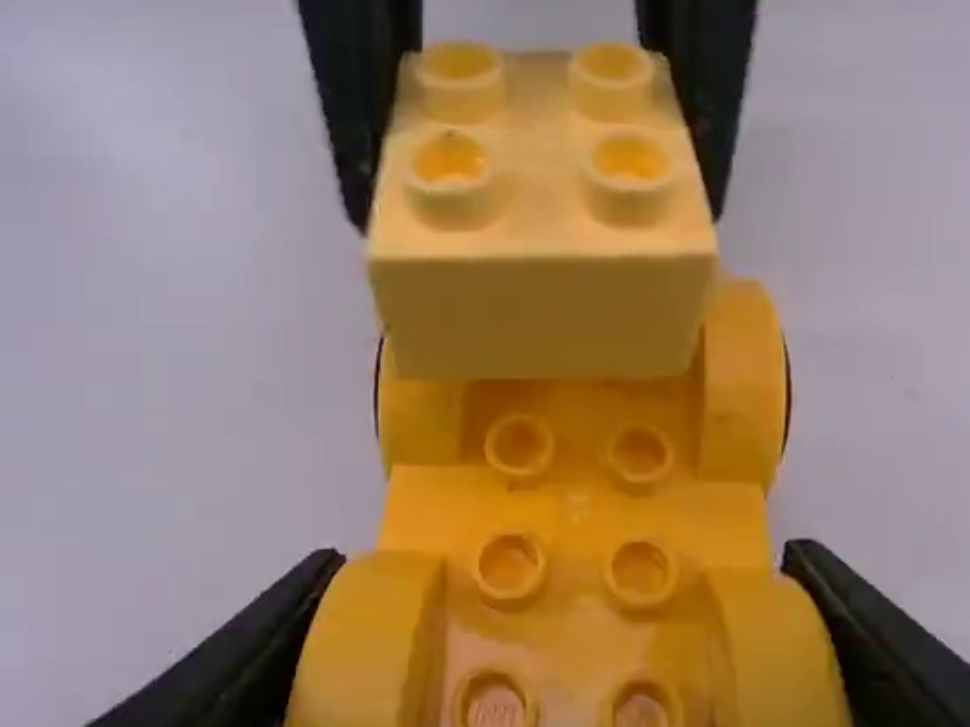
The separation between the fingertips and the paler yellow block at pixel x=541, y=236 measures 5.4 cm.
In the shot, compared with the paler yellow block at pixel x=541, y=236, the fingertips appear lower.
